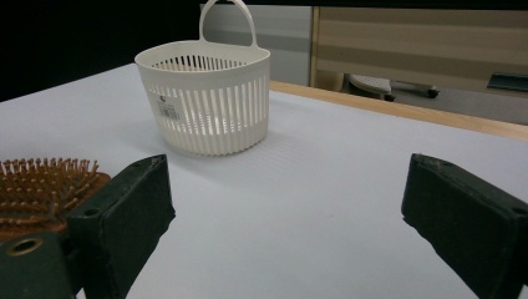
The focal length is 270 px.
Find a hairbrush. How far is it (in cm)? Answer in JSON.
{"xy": [42, 187], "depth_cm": 23.7}
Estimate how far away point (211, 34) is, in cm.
173.8
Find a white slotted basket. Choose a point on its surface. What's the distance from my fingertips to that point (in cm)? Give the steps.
Where the fingertips would meet: at (284, 165), depth ~ 11.2 cm
White slotted basket: at (204, 100), depth ~ 26.5 cm
Forward = object depth - fingertip depth = 26.5 - 11.2 = 15.3 cm
Right of the fingertips ~ -6.6 cm
Down from the fingertips ~ -5.5 cm
Total distance = sqrt(forward**2 + right**2 + down**2) = sqrt(15.3**2 + (-6.6)**2 + (-5.5)**2) = 17.5 cm
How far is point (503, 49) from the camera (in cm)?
105.9
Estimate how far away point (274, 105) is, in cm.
42.3
